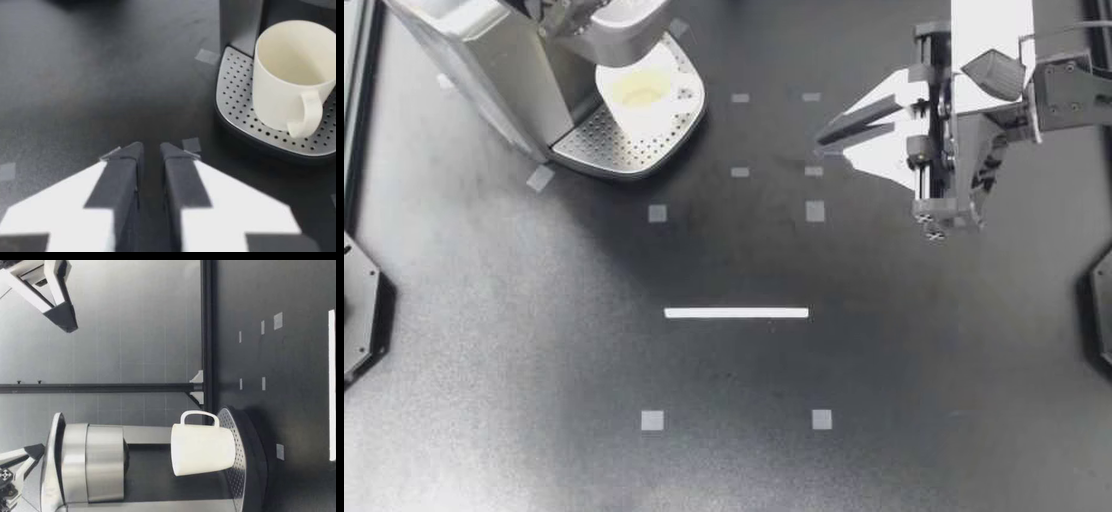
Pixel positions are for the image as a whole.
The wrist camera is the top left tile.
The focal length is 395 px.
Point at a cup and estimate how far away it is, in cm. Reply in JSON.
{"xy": [292, 74], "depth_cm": 42.0}
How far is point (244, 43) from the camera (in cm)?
45.4
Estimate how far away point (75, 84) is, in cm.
51.4
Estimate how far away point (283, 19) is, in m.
0.404
